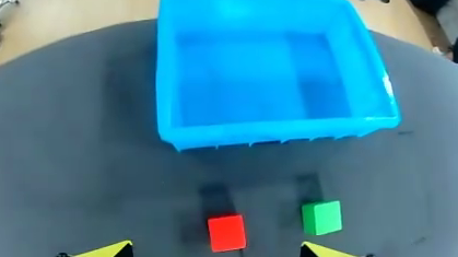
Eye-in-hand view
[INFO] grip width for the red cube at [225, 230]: 0.03 m
